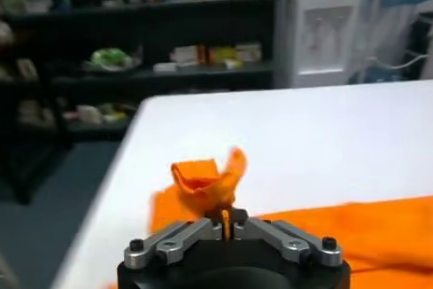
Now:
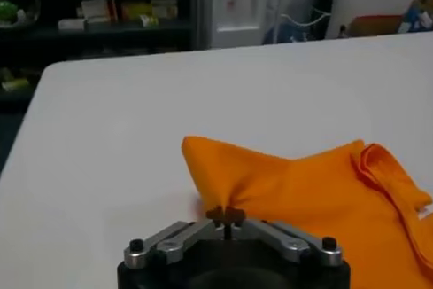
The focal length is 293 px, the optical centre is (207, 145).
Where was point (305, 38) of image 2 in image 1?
[394, 80]
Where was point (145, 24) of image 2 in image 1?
[229, 67]
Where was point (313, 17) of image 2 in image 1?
[406, 59]
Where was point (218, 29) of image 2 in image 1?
[299, 72]
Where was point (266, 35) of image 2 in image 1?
[350, 77]
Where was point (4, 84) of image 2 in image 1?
[107, 116]
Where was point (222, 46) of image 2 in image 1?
[303, 86]
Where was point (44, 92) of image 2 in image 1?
[142, 120]
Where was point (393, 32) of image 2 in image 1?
out of view
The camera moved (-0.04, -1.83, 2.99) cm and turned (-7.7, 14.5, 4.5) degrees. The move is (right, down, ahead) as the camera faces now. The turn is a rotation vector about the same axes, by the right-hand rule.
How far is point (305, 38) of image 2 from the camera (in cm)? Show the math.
Same point in image 1: (394, 80)
Lens distortion: small
Without the rotation = (394, 80) rotated by (7.7, -14.5, -4.5) degrees = (301, 36)
Disparity in x = 301 − 305 = -4 px, too small to triangulate
Estimated depth ≈ 176.1 cm
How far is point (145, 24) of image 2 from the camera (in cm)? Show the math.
Same point in image 1: (229, 67)
Lens distortion: small
Without the rotation = (229, 67) rotated by (7.7, -14.5, -4.5) degrees = (145, 23)
Disparity in y = 23 − 24 = -1 px, too small to triangulate
Estimated depth ≈ 152.7 cm
